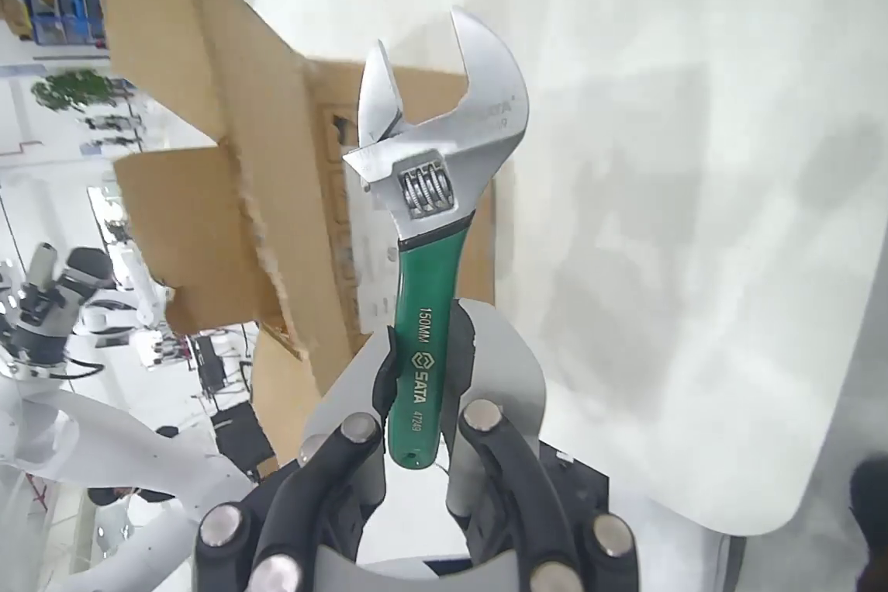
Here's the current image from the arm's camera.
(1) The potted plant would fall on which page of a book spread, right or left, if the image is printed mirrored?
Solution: Right.
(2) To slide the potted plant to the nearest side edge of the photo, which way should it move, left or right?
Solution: Left.
